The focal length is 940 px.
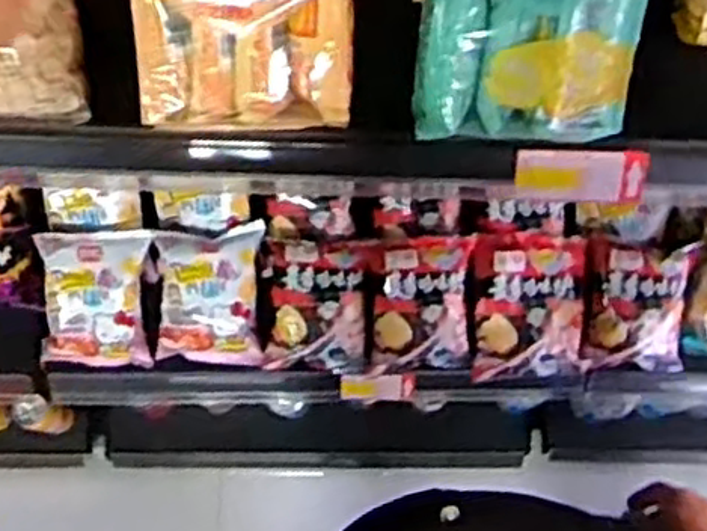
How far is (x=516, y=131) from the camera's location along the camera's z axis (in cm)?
63.0

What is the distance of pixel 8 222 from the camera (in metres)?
1.122

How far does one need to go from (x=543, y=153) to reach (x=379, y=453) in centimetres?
93.0

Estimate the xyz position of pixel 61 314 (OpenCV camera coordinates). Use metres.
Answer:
(-0.351, 0.059, 1.142)

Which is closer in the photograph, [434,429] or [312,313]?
[312,313]

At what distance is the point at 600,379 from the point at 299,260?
0.460 metres

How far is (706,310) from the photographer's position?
1163mm

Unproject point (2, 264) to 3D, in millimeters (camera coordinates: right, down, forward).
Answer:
(-420, -1, 1137)

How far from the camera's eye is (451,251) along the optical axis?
1142 millimetres

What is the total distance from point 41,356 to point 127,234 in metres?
0.189

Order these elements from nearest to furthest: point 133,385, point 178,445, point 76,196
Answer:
point 76,196 < point 133,385 < point 178,445

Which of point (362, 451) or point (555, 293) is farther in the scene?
point (362, 451)

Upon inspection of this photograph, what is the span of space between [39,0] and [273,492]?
1058mm

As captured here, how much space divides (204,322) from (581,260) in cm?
46.8

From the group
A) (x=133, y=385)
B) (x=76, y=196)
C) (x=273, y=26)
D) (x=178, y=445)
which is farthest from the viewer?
(x=178, y=445)

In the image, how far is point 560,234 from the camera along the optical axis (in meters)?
1.173

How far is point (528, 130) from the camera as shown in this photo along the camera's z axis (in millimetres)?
629

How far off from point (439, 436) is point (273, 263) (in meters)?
0.503

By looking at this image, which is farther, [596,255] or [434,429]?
[434,429]

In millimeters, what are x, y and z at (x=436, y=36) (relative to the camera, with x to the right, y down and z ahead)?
(53, -146, 604)

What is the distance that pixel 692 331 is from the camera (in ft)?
3.868

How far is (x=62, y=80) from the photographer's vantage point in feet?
2.080

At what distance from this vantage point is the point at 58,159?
678 mm
